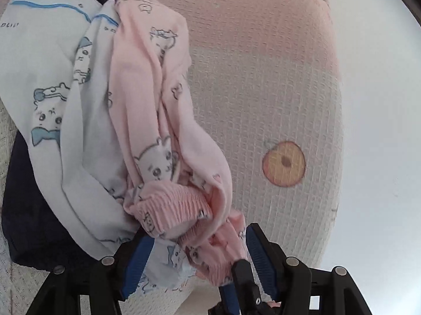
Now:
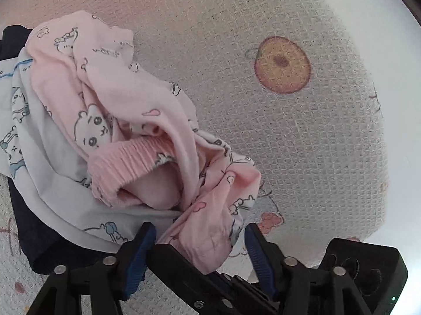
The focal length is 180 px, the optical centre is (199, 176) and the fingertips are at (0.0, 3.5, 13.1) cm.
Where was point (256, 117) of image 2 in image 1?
[243, 190]
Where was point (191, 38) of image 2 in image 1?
[232, 102]
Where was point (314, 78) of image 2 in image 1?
[301, 184]
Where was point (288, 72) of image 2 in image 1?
[286, 172]
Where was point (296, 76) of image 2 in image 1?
[290, 177]
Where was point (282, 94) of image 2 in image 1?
[272, 184]
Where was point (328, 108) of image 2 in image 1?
[299, 207]
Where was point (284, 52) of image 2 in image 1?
[293, 157]
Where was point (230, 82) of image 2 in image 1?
[240, 155]
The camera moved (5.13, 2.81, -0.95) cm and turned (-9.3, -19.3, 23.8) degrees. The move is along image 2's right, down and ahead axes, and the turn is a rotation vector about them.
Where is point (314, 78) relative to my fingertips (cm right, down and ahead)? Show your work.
Same point in image 1: (301, 184)
Lens distortion: too large to triangulate
Depth: about 17.3 cm
Right of the camera: about 15.0 cm
Down from the camera: about -12.9 cm
Offset = (right, down, depth) - fingertips = (15.0, -12.9, 17.3) - (0.0, 3.5, 13.1) = (15.0, -16.4, 4.2) cm
Would closing now pinch that exact spot? no
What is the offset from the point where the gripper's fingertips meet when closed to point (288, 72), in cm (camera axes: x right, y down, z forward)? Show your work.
Same point in image 1: (286, 172)
Lens distortion: too large to triangulate
Depth: about 18.6 cm
Right of the camera: about 11.7 cm
Down from the camera: about -13.7 cm
Offset = (right, down, depth) - fingertips = (11.7, -13.7, 18.6) - (0.0, 3.5, 13.1) = (11.7, -17.2, 5.5) cm
Would closing now pinch that exact spot? no
